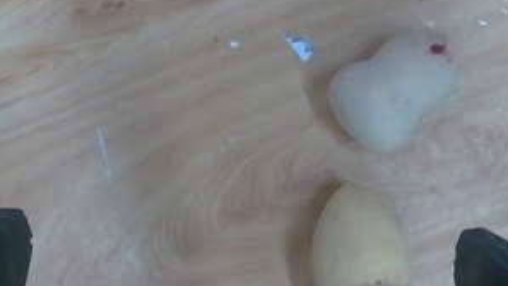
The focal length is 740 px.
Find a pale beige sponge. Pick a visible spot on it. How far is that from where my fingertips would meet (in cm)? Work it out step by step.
Where the fingertips would meet: pixel (240, 238), depth: about 14.9 cm
Pale beige sponge: pixel (360, 242), depth: about 28.0 cm
Forward = object depth - fingertip depth = 28.0 - 14.9 = 13.1 cm
Right of the fingertips: about 4.5 cm
Down from the fingertips: about 1.8 cm
Distance = sqrt(forward^2 + right^2 + down^2) = sqrt(13.1^2 + 4.5^2 + 1.8^2) = 14.0 cm
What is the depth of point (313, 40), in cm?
31.3
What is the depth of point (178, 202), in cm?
31.2
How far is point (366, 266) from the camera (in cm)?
27.6
